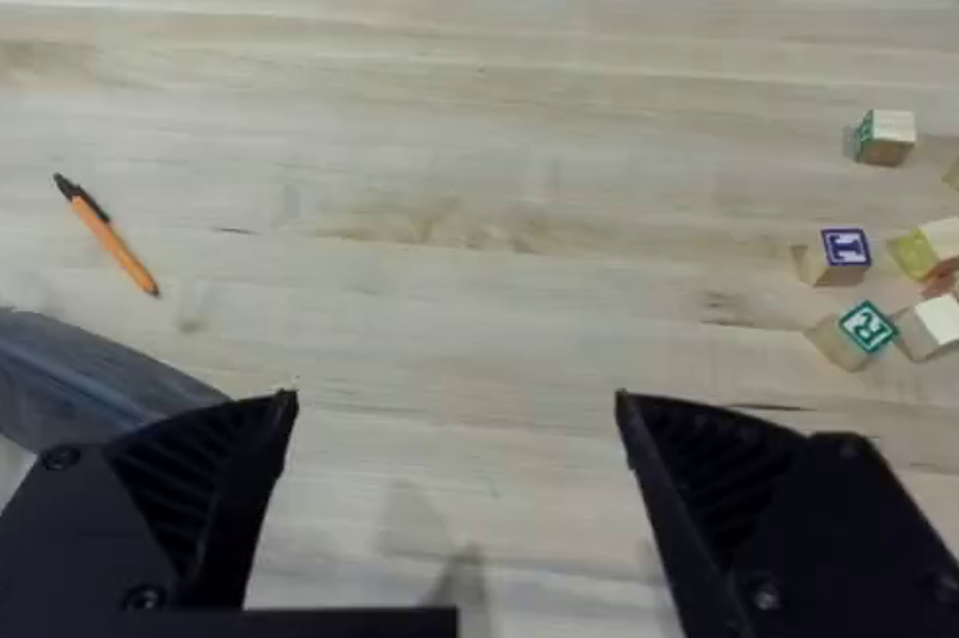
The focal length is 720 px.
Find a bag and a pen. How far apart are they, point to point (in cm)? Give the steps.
Bag: pixel (32, 372), depth ≈ 42.2 cm
Pen: pixel (110, 235), depth ≈ 54.8 cm
Difference across the image ≈ 10.0 cm
Depth difference = 54.8 - 42.2 = 12.6 cm
Total distance = sqrt(difference across the image^2 + depth difference^2) = sqrt(10.0^2 + 12.6^2) = 16.1 cm
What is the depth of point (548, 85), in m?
0.597
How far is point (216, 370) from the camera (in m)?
0.506
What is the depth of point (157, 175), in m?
0.580
